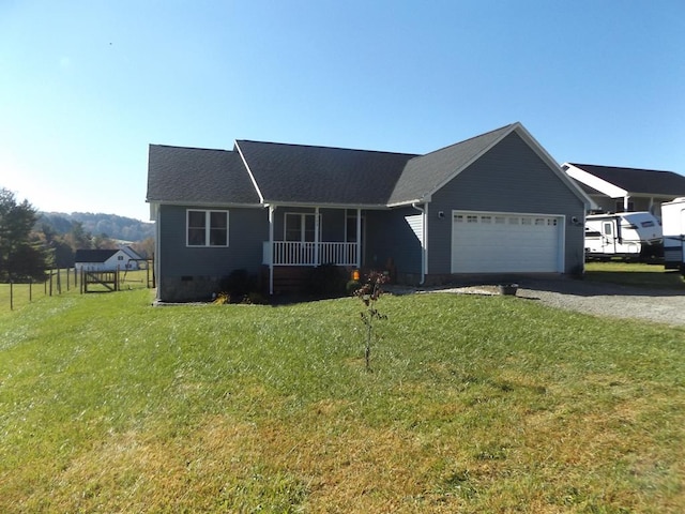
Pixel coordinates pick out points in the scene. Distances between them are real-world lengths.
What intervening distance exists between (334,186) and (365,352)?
11599 millimetres

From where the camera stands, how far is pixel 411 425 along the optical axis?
15.8ft

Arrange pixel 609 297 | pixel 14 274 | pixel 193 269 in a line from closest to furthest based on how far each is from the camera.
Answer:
pixel 609 297 → pixel 193 269 → pixel 14 274

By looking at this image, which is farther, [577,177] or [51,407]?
[577,177]

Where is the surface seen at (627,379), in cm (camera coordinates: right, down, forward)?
(318, 137, 556)

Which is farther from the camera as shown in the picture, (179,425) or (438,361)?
(438,361)

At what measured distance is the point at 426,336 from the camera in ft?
25.8

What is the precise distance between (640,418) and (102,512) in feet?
15.4

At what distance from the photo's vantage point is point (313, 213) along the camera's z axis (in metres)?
18.1

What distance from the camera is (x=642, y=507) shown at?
3.34 meters

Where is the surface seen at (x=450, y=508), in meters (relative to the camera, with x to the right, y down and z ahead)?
(0.78, 1.81, 3.59)

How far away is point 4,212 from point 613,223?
63525 mm

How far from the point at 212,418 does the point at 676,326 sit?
25.4ft

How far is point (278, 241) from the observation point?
16.9m

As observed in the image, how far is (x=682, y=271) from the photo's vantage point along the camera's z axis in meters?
18.4

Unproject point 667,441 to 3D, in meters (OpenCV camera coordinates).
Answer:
(2.67, 1.52, 4.09)

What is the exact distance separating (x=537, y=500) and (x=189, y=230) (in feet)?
48.3

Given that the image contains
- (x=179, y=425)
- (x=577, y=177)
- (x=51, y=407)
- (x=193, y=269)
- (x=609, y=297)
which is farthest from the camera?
(x=577, y=177)

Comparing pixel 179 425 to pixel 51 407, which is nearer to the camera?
pixel 179 425

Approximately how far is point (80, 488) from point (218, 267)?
12713 mm

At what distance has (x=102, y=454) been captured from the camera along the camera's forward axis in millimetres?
4812

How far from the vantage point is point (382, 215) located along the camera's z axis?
60.1ft

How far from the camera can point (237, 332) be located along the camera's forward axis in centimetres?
879
